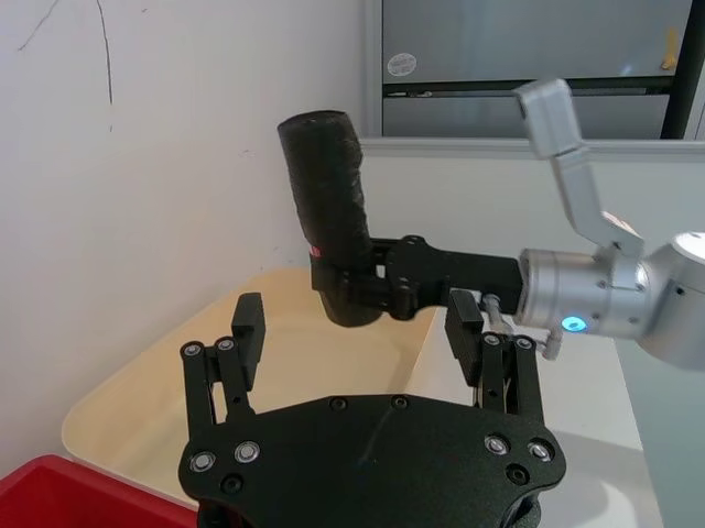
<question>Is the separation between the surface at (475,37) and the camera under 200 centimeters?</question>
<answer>yep</answer>
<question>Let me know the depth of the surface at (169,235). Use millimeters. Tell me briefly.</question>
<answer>The estimated depth of the surface at (169,235) from the camera is 521 millimeters.</answer>
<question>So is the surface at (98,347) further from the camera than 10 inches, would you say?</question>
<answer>yep</answer>
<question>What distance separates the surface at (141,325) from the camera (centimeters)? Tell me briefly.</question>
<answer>In this image, the depth of the surface at (141,325) is roughly 50.4 centimeters.</answer>
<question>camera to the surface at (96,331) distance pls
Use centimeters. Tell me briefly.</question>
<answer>The depth of the surface at (96,331) is 44.7 centimeters.</answer>
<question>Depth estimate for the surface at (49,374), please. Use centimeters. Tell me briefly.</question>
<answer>The camera is separated from the surface at (49,374) by 40.3 centimeters.</answer>
